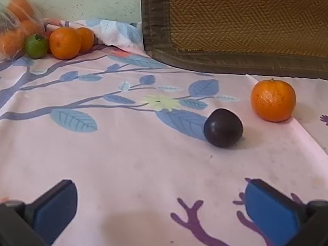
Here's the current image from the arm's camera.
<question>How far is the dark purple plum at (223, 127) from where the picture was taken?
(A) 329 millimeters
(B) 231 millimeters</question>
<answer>B</answer>
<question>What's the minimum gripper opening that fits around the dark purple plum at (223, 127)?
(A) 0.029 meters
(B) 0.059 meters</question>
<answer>A</answer>
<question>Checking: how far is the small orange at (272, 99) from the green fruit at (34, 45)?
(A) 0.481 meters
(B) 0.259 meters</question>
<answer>B</answer>
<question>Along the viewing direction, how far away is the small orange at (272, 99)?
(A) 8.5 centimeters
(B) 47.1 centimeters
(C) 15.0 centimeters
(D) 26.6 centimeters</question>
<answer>D</answer>
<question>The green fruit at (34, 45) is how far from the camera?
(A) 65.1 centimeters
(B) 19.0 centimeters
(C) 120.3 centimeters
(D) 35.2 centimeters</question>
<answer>D</answer>
